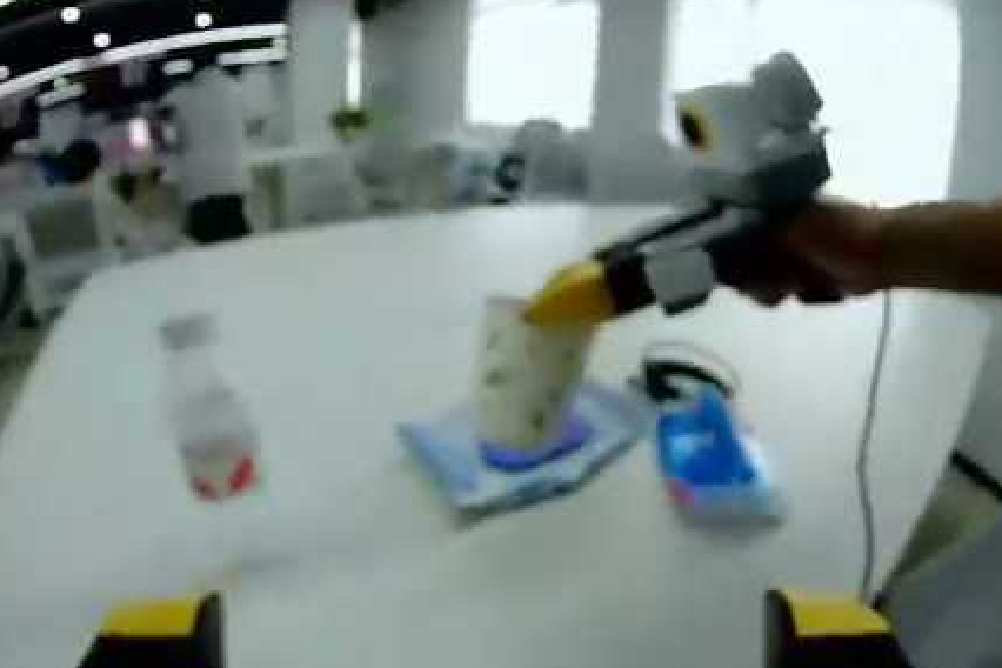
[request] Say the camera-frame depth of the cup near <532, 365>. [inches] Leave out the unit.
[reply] 10.2
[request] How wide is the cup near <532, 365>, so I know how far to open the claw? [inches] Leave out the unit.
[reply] 2.2
